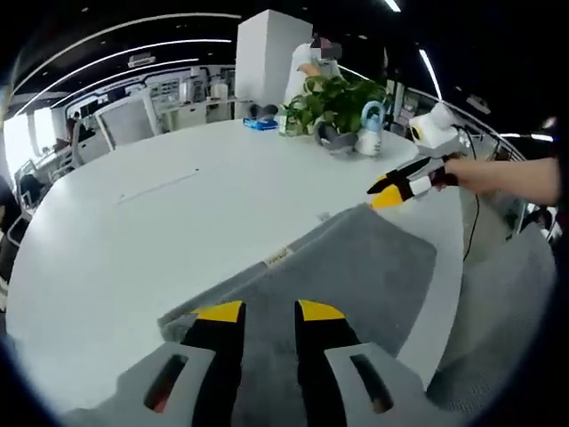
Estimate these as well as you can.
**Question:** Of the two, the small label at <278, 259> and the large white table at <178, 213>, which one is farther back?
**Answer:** the large white table

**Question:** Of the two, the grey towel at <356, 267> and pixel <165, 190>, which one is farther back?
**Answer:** pixel <165, 190>

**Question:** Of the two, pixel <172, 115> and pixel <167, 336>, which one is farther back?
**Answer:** pixel <172, 115>

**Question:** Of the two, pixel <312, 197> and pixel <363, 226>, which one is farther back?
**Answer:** pixel <312, 197>

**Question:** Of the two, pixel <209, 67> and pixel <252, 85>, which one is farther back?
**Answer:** pixel <209, 67>

